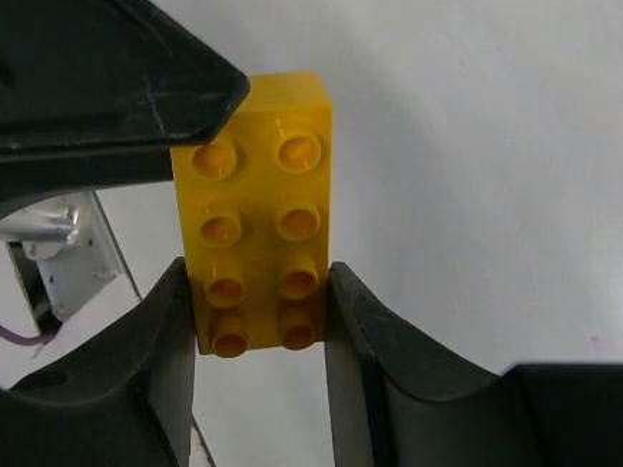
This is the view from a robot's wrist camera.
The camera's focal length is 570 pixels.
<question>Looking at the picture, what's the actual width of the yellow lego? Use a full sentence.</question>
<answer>The breadth of the yellow lego is about 3.0 centimetres.</answer>
